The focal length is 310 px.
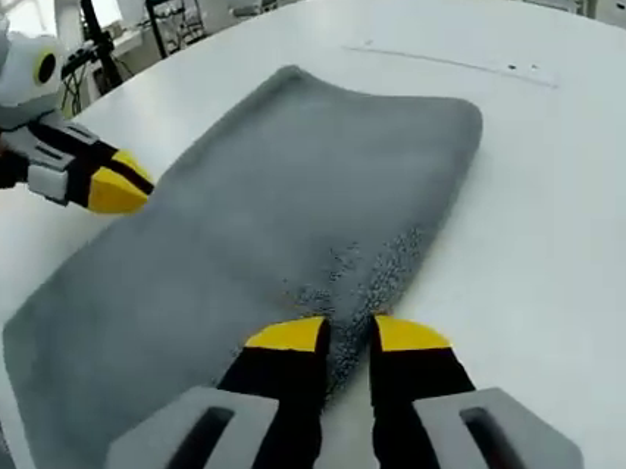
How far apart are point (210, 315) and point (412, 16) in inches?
22.98

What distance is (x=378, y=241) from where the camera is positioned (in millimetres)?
138

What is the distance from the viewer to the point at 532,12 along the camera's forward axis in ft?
1.44

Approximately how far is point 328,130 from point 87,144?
194 millimetres

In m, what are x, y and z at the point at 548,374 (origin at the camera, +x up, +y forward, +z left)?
(-0.068, 0.098, -0.099)

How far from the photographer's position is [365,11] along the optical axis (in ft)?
1.74

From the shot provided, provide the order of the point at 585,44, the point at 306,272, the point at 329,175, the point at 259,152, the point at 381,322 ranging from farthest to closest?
the point at 585,44
the point at 259,152
the point at 329,175
the point at 306,272
the point at 381,322

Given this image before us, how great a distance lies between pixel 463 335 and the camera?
123 millimetres

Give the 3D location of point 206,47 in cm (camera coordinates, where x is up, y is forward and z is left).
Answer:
(38.9, 55.5, 24.1)

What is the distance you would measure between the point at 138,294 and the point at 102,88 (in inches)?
92.91

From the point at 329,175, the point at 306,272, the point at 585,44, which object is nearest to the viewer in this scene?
the point at 306,272

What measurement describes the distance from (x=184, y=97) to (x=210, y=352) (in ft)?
1.19

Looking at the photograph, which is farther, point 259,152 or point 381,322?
point 259,152

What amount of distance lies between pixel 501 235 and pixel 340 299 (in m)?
0.10

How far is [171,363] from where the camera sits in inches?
4.75

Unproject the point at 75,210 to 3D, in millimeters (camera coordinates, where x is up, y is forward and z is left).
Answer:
(11, 251, 244)

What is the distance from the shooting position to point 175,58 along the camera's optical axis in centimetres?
56.3

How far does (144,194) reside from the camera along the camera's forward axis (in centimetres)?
20.1

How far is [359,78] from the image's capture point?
0.30 meters

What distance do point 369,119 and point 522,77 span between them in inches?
8.54

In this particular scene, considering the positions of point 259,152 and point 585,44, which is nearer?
point 259,152

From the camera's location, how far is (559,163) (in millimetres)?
166

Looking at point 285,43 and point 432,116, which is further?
point 285,43
